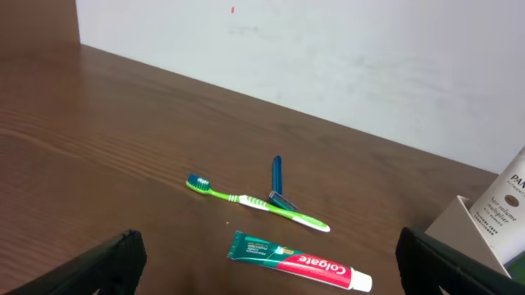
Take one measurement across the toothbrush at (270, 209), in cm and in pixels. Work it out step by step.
True size ≈ 18.3 cm
Opposite edges: (188, 180), (328, 231)
Size in pixels = sqrt((328 - 188)^2 + (231 - 180)^2) = 149 px
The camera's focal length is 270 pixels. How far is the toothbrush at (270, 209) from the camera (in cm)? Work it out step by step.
Depth = focal length * true size / size in pixels = 270 * 18.3 / 149 = 33.2 cm
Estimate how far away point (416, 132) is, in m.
0.59
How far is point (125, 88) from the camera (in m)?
0.51
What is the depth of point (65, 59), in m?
0.55
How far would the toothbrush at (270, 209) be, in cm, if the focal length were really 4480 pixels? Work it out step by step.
Depth = focal length * true size / size in pixels = 4480 * 18.3 / 149 = 550.2 cm
